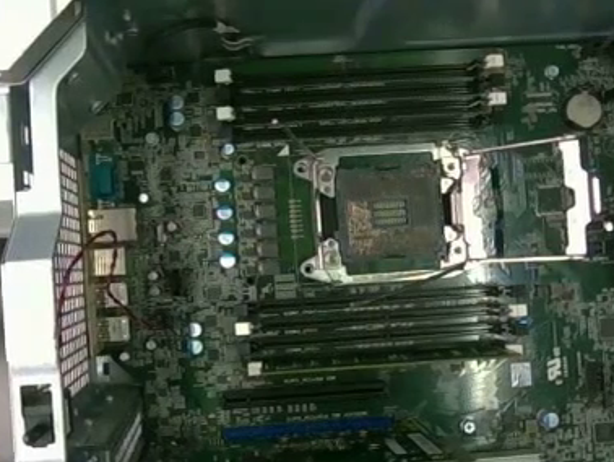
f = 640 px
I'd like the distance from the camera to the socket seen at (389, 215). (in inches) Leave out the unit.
14.4
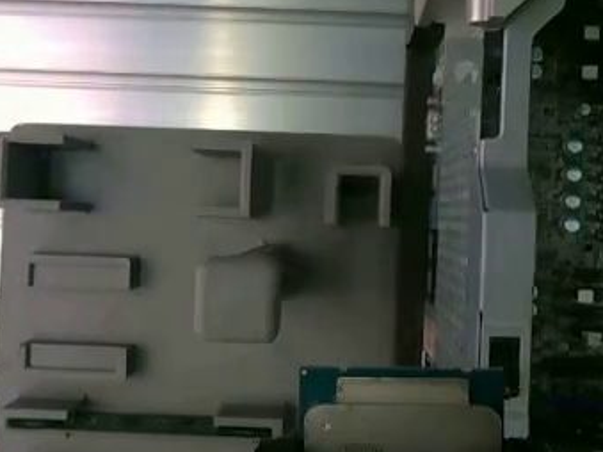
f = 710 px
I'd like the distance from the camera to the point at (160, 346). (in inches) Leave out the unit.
15.4
